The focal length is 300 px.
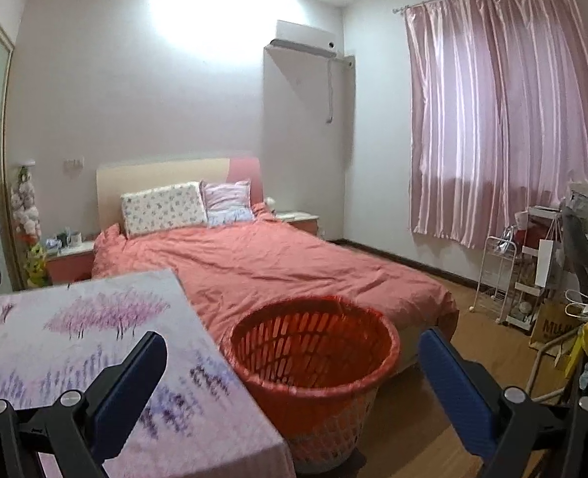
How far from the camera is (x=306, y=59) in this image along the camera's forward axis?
2.848 m

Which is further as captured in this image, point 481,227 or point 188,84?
point 188,84

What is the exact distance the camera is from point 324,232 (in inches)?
133.06

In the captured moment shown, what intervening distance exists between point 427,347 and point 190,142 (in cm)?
264.6

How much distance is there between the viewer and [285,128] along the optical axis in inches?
113.44

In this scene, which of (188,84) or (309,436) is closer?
(309,436)

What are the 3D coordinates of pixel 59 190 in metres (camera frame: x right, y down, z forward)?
(-1.863, -0.395, 1.869)

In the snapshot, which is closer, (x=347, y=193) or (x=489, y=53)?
(x=489, y=53)

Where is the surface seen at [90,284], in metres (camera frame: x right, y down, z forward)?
(-0.473, 0.104, 0.585)

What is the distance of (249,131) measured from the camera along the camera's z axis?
2687 millimetres

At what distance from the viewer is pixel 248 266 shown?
4.918ft

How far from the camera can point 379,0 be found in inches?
97.81

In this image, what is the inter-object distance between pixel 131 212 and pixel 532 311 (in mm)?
2880

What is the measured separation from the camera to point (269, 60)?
2.636 m

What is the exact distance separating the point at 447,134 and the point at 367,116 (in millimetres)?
1025

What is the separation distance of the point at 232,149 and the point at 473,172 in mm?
2063

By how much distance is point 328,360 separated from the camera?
0.569 meters

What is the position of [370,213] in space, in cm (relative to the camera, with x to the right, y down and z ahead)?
(81.0, -27.4, 315.2)

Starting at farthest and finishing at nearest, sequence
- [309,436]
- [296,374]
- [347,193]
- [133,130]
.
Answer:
[347,193] → [133,130] → [296,374] → [309,436]

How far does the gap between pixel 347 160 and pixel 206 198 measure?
1700mm

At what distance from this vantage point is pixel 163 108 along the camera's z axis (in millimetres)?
2224

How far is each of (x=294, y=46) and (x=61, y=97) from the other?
7.387ft

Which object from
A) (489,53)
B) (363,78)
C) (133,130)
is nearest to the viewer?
(489,53)
